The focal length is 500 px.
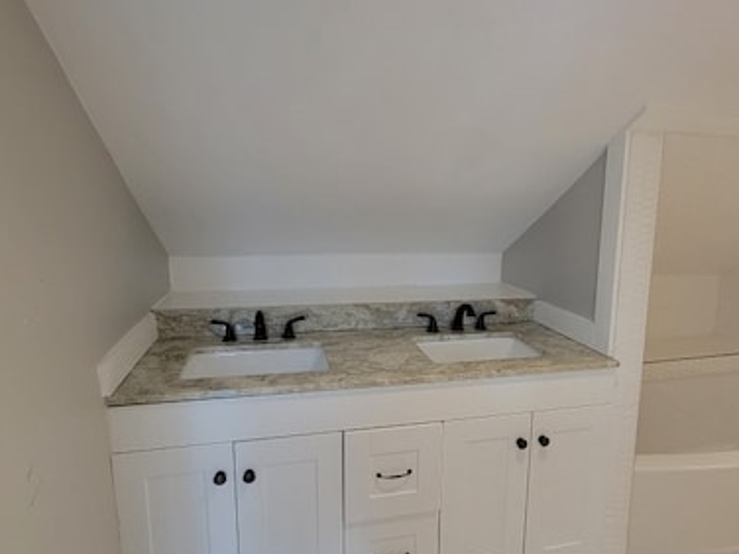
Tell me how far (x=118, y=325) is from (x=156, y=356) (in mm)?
249

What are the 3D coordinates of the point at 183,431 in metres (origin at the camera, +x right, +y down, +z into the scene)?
(-0.52, 0.43, 1.45)

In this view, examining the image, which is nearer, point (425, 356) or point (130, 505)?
point (130, 505)

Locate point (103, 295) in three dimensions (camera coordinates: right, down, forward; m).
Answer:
(-0.72, 0.05, 1.41)

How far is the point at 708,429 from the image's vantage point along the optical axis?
102 inches

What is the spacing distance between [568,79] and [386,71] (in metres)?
0.52

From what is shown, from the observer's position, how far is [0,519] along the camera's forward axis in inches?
35.2

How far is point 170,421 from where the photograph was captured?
1434 mm

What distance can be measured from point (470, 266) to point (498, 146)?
33.7 inches

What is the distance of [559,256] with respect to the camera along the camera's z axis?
6.57 ft

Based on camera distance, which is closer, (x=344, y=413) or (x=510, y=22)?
(x=510, y=22)

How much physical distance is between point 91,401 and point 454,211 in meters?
1.39

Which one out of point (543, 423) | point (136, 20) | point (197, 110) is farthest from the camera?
point (543, 423)

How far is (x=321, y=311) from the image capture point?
2.04 meters

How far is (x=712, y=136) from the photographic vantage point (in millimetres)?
1636

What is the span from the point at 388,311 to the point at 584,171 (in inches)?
37.1

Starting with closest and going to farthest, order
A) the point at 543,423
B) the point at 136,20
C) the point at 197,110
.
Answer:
the point at 136,20 < the point at 197,110 < the point at 543,423

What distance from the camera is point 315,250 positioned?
2.18 m

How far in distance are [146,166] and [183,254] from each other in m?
0.59

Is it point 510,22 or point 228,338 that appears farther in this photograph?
point 228,338

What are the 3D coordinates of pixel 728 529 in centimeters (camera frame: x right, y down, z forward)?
(140, 98, 185)

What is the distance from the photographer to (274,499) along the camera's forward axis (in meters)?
1.52

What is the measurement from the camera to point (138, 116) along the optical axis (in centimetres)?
140
